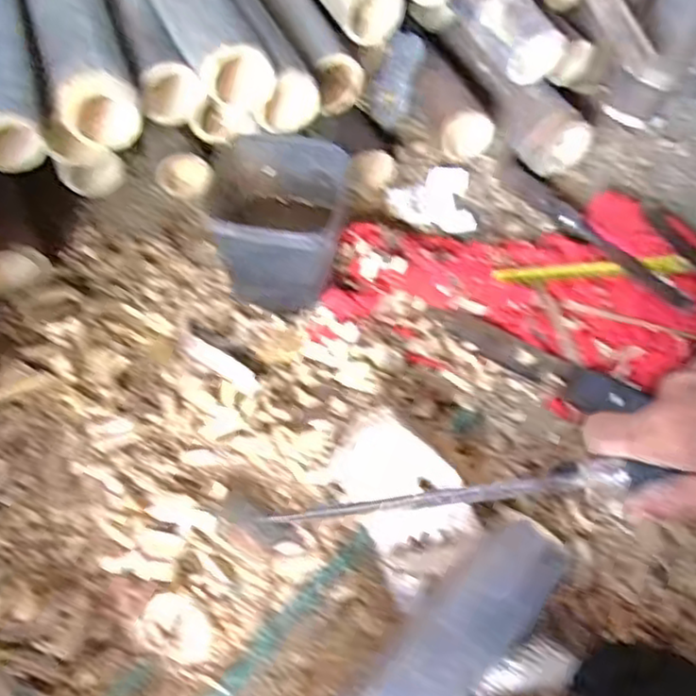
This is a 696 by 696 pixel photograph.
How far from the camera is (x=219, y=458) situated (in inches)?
22.58

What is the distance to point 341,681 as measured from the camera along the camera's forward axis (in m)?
0.482

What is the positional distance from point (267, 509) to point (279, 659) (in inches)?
4.45

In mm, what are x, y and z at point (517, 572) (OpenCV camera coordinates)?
(103, 136, 420)

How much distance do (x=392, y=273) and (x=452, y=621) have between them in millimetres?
337

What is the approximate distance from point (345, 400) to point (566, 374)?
7.55 inches

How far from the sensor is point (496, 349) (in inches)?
24.29

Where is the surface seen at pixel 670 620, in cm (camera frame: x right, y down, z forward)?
(23.1, 19.6, 49.8)

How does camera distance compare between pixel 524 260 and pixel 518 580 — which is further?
pixel 524 260

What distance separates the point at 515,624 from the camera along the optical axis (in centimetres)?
42.0

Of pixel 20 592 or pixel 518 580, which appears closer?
pixel 518 580

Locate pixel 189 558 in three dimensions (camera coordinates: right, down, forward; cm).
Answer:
(-12.0, 15.9, 52.7)

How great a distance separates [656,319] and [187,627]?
0.467m

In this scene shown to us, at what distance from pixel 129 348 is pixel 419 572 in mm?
328

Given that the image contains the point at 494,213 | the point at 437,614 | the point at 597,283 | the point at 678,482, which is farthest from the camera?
the point at 494,213

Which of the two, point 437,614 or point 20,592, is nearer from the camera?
point 437,614

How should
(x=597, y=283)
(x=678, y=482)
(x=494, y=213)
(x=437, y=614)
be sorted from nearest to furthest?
(x=678, y=482) < (x=437, y=614) < (x=597, y=283) < (x=494, y=213)

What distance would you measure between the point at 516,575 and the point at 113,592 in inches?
11.57

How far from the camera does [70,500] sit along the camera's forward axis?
1.820 feet

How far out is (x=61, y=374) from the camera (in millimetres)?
608

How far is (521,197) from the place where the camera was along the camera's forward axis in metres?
0.723

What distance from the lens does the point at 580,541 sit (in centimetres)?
53.0

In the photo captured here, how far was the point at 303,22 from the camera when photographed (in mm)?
642
